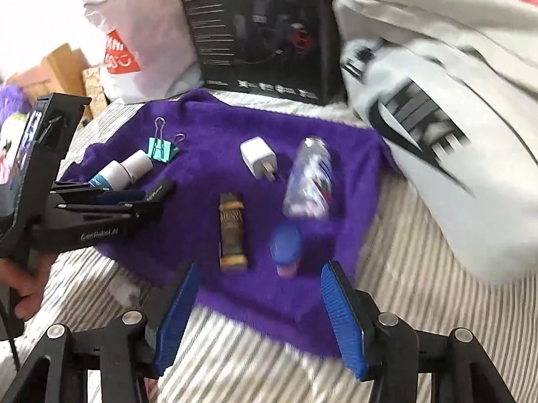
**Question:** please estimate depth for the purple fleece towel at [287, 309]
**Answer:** About 18.8 cm.

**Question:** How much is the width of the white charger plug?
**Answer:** About 2.8 cm.

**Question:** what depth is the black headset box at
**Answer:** About 26.5 cm.

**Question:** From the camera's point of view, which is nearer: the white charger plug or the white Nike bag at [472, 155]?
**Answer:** The white Nike bag.

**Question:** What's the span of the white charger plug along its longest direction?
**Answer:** About 4.8 cm.

